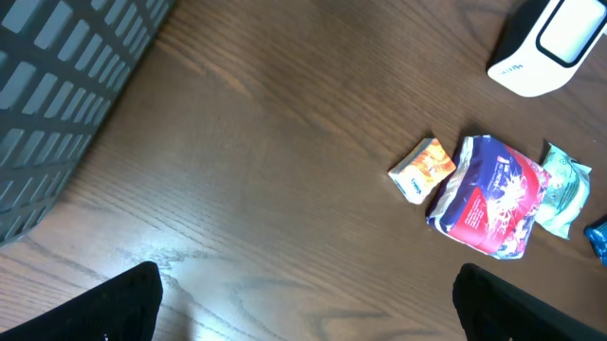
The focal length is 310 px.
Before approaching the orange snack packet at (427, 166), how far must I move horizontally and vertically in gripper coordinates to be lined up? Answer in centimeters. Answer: 15.2 cm to the right and 9.1 cm down.
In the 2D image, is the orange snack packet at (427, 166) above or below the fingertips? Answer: Above.
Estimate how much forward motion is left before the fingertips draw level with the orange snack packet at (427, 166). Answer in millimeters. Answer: 277 mm.
